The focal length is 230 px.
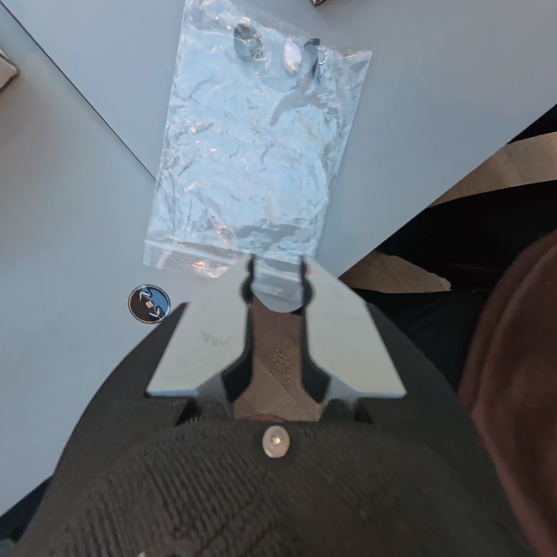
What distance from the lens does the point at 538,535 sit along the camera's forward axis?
6.86 inches

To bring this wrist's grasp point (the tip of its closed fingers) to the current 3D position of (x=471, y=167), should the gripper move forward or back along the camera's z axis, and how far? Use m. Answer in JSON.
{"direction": "forward", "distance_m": 0.045}

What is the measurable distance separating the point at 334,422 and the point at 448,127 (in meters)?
0.242

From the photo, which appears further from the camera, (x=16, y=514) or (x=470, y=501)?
(x=16, y=514)

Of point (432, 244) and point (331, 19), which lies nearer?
point (331, 19)

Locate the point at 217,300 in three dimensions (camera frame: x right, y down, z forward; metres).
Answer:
(-0.025, 0.009, 0.095)

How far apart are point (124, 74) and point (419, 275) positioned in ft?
3.664

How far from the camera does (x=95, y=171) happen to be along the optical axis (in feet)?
0.589

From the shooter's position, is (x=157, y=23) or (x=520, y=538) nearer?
(x=520, y=538)

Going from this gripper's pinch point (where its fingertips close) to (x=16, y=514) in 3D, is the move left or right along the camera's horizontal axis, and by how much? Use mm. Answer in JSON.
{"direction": "left", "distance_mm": 277}

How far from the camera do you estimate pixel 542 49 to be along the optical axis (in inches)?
7.31

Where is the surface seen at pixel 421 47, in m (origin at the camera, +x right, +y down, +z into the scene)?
(0.110, -0.177, 0.178)

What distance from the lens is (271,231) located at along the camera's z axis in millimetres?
193

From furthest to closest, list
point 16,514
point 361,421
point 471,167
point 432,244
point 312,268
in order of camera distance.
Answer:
point 432,244 > point 16,514 > point 471,167 > point 312,268 > point 361,421

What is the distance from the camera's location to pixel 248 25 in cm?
16.7

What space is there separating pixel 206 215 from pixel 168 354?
13.9 centimetres

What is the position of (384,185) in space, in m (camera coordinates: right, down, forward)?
(0.088, -0.078, 0.194)

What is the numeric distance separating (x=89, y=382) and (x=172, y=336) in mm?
202

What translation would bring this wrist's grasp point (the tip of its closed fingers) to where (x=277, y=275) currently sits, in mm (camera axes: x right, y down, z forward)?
(0, 12, 48)

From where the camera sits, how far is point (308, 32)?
17.0cm

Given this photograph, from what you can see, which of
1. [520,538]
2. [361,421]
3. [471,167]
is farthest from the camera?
[471,167]

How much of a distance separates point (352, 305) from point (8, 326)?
0.277 meters

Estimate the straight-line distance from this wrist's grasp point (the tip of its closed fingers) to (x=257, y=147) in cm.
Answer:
9.2

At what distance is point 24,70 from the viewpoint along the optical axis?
0.543 ft

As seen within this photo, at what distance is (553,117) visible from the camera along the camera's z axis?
0.700ft

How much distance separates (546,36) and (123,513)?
362 millimetres

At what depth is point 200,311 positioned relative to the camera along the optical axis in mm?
90
